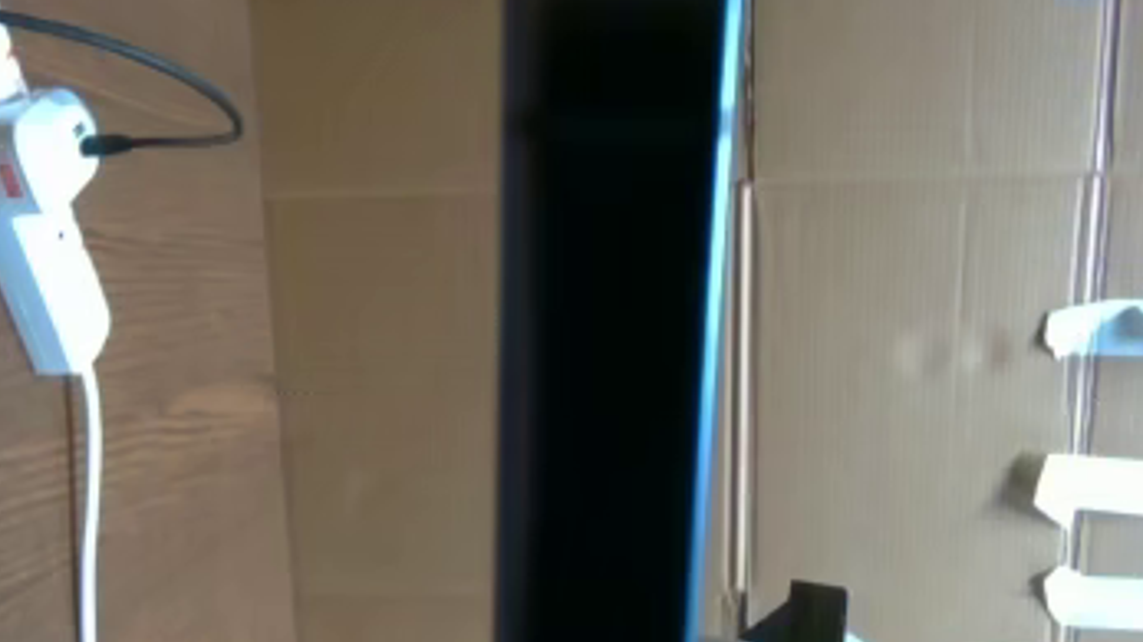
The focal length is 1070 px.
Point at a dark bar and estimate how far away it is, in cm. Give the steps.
Location: (611, 383)
Opposite edges: (497, 478), (705, 482)
Span in pixels = sqrt((705 - 497)^2 + (482 - 478)^2) = 208 px
Actual span ≈ 1.0 cm
Distance = focal length * actual span / span in pixels = 1070 * 1.0 / 208 = 5.1 cm
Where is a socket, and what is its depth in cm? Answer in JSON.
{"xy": [18, 202], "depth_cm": 51.5}
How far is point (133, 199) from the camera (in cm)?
73.2
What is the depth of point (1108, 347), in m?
0.98
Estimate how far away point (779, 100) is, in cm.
95.8
